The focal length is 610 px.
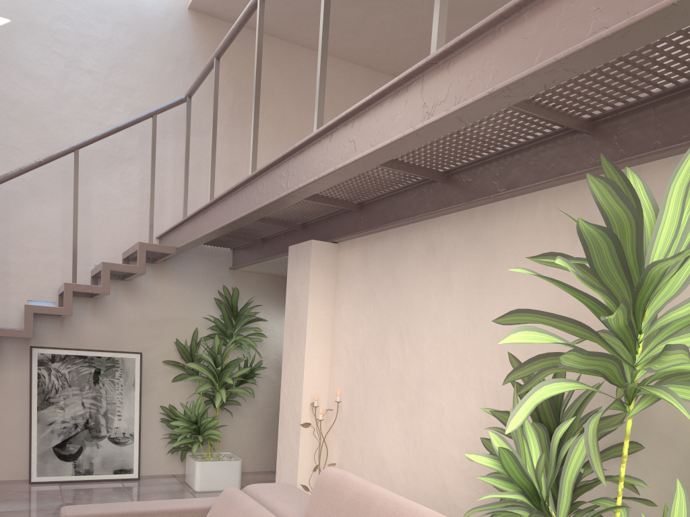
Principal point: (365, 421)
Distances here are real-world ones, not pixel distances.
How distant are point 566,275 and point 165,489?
4133mm

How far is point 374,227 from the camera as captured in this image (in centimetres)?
354

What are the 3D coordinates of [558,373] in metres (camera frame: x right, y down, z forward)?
(0.61, -0.15, 1.92)

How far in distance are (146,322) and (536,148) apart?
423 cm

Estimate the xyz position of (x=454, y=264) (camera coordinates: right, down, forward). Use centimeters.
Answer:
(42, -75, 290)

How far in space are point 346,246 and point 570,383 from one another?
2.72 m

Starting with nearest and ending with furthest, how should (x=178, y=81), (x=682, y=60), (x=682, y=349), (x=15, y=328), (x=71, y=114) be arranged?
(x=682, y=349), (x=682, y=60), (x=15, y=328), (x=71, y=114), (x=178, y=81)

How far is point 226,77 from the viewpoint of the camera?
18.7 ft

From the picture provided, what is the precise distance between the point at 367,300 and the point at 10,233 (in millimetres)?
3385

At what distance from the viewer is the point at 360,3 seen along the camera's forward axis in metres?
5.18

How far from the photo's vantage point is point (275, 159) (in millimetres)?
2917

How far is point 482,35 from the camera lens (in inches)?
64.7

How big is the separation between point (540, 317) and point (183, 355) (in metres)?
4.71

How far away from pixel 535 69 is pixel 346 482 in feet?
4.01

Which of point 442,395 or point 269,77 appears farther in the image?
point 269,77

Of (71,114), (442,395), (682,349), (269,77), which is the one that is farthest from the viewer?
(269,77)

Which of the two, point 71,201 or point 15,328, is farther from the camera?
point 71,201

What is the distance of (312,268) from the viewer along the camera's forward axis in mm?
3927

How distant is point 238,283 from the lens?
6.03m

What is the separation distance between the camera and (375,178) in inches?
123

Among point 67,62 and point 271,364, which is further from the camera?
point 271,364

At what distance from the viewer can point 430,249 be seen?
3.07m

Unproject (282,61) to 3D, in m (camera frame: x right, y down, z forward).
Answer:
(-0.81, -3.50, 5.94)
